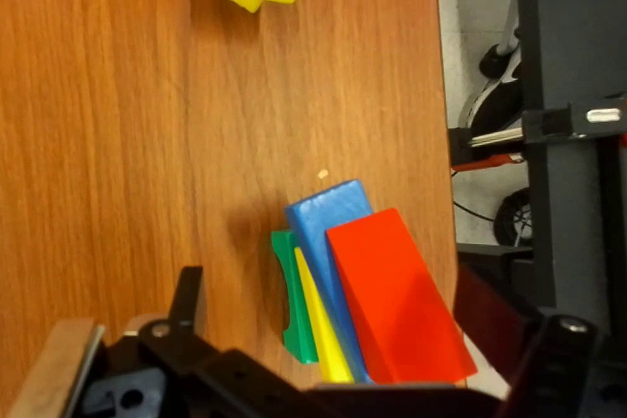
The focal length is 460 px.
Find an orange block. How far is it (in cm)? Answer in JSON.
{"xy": [409, 334], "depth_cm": 16.6}
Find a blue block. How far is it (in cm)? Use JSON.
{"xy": [336, 206], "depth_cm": 18.4}
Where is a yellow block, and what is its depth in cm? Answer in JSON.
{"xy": [325, 337], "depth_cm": 19.8}
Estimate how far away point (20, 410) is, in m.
0.09
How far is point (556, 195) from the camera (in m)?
0.28
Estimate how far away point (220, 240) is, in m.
0.23
